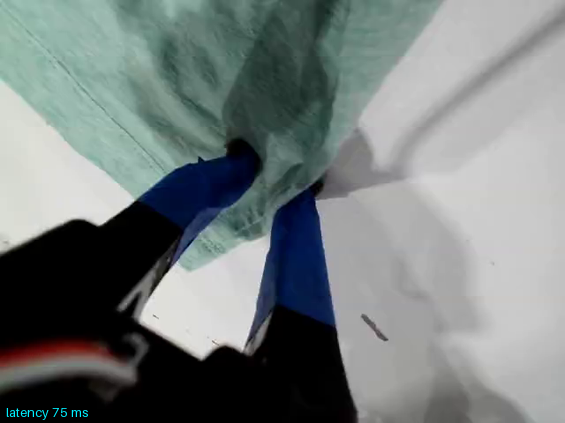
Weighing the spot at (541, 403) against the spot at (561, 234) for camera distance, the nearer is the spot at (561, 234).
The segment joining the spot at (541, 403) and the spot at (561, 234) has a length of 3.7 inches.
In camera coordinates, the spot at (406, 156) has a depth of 5.2 inches.
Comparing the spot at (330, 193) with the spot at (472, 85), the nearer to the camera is the spot at (472, 85).
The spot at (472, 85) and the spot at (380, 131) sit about 1.1 inches from each other.
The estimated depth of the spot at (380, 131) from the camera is 5.1 inches.
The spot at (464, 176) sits 5.1 inches from the camera.
